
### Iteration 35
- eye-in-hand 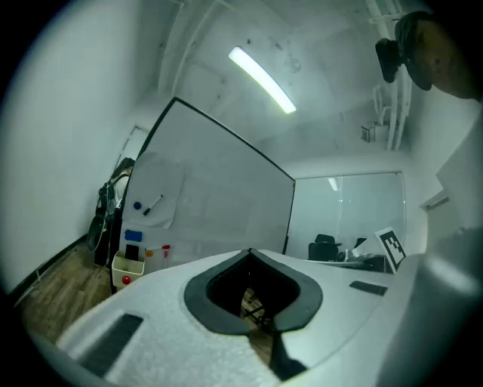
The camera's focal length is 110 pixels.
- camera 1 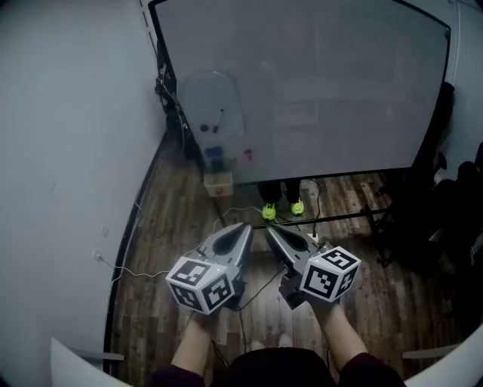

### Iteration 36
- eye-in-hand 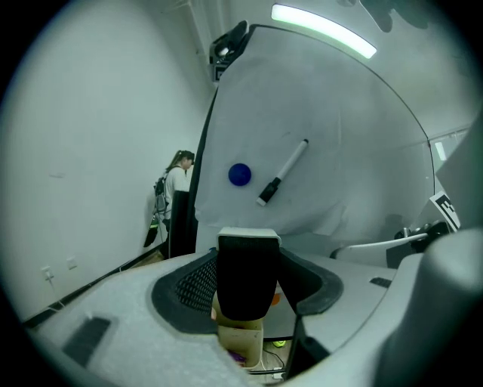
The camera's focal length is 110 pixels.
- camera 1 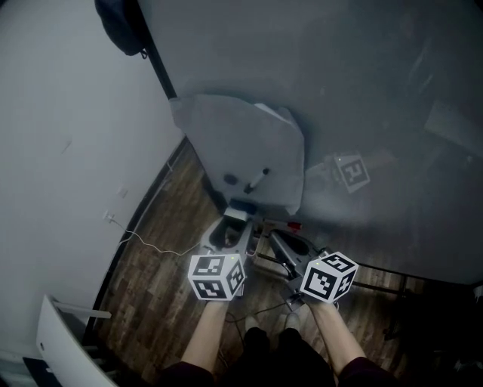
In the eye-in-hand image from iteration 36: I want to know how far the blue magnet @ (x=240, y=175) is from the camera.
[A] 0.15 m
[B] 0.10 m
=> A
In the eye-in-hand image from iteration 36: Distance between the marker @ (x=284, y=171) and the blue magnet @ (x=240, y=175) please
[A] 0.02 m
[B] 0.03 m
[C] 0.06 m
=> C
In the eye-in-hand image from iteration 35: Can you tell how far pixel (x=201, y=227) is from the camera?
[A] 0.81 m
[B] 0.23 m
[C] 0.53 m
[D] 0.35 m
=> C
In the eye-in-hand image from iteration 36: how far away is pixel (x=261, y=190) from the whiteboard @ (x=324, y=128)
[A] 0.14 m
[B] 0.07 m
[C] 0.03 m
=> A
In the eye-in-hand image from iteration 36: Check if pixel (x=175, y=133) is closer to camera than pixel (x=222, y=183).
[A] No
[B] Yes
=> A
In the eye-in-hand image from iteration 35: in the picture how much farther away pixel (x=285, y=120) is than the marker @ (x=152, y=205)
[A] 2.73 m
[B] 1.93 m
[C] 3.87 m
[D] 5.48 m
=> B
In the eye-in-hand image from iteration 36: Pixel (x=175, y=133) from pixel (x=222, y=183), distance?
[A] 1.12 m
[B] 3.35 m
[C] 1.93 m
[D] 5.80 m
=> C
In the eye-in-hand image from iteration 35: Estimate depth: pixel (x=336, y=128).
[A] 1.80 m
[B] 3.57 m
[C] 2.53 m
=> A
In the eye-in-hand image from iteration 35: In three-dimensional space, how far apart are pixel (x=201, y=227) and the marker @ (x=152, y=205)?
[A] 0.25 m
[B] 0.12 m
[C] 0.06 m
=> A
